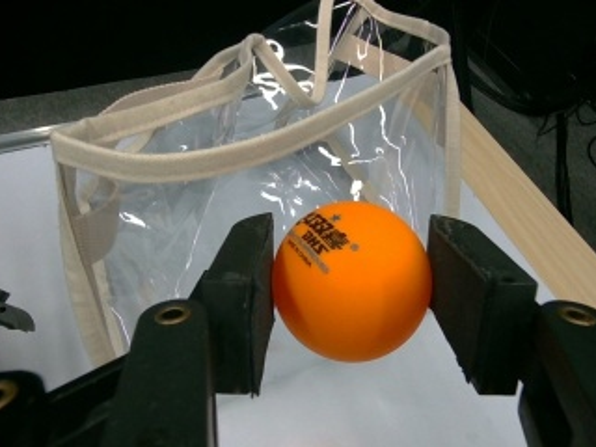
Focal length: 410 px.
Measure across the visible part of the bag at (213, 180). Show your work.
True size ~ 21.9 cm
Edges: (62, 238), (457, 88)
Size in pixels = sqrt((457 - 62)**2 + (238 - 88)**2) = 423 px
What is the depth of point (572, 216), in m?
1.28
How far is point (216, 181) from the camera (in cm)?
38.3
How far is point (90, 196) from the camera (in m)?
0.16
